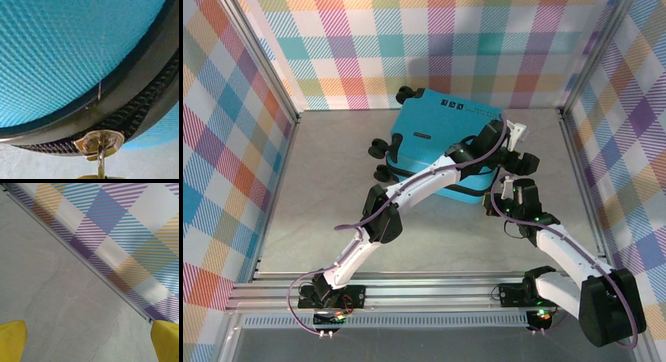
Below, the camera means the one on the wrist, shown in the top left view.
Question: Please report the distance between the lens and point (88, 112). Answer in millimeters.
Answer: 88

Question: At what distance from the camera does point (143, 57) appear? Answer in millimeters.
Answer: 84

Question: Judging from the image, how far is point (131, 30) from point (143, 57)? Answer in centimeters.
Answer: 0.8

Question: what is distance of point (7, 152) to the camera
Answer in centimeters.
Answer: 24.1

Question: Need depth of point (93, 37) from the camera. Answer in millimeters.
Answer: 78

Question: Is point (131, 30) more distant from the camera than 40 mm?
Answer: yes

